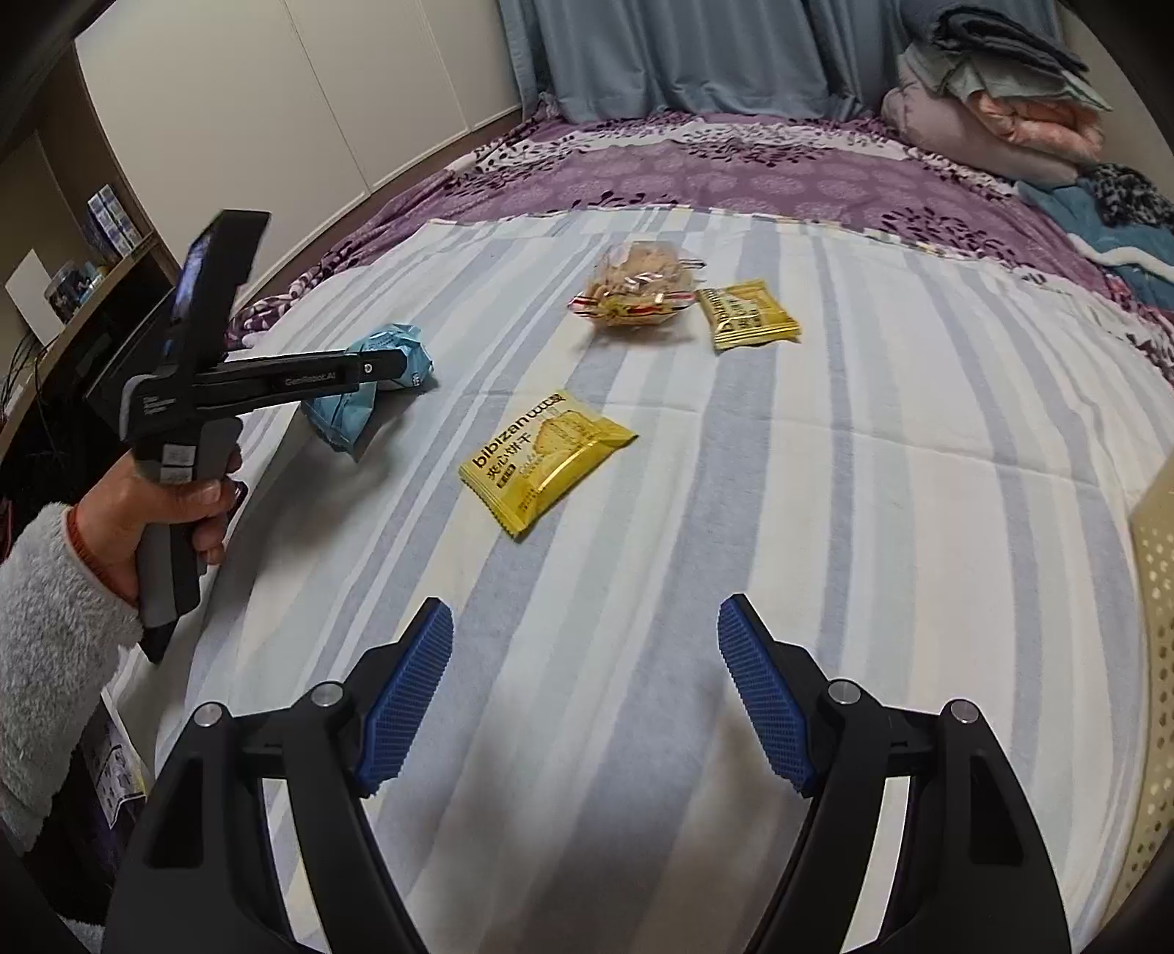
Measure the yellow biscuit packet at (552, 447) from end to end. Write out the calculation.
Physical size ~ 7.4 cm
Endpoints: (486, 506), (594, 411)
Size in pixels = sqrt((594 - 486)**2 + (506 - 411)**2) = 144 px
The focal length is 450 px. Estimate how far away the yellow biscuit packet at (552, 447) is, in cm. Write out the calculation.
Distance = focal length * physical size / size in pixels = 450 * 7.4 / 144 = 23.1 cm
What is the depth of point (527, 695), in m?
0.160
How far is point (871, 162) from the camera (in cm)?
63.7
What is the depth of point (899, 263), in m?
0.299
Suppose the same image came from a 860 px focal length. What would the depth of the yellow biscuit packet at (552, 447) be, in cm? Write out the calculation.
Distance = focal length * physical size / size in pixels = 860 * 7.4 / 144 = 44.2 cm
